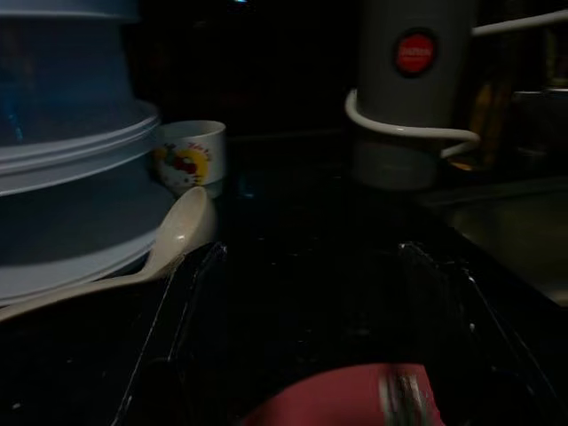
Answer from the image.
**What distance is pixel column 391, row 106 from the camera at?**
40.8 centimetres

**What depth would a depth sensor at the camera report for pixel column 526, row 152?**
55.9 centimetres

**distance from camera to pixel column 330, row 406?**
19.2 centimetres

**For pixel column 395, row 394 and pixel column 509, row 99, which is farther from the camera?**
Pixel column 509, row 99

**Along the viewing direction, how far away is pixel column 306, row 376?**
22.3 centimetres

